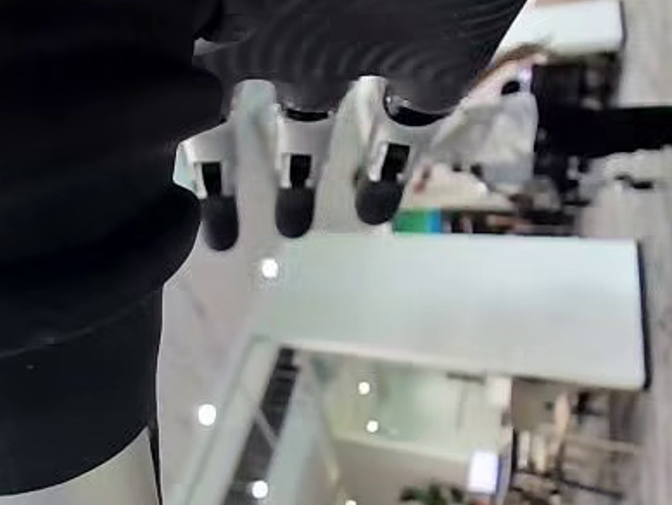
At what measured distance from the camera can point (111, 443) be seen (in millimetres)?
68

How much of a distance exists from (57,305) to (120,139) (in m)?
0.018

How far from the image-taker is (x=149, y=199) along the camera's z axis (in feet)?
0.194

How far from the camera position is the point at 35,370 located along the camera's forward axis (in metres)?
0.058

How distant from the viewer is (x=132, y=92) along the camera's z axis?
52mm

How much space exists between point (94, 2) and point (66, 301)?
29 mm

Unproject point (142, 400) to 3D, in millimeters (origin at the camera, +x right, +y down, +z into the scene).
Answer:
(-27, 21, 70)

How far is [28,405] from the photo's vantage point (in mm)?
59

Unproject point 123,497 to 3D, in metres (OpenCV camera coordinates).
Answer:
(-0.031, 0.036, 0.073)

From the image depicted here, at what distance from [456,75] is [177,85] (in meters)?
0.057

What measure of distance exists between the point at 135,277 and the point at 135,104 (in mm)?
19

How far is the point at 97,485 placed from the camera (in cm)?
6.9

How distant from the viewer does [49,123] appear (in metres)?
0.047

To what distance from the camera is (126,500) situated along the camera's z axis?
0.242 feet

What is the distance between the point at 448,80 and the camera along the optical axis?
3.85 inches

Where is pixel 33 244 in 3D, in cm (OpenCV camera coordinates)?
(-3.0, -0.1, 5.0)
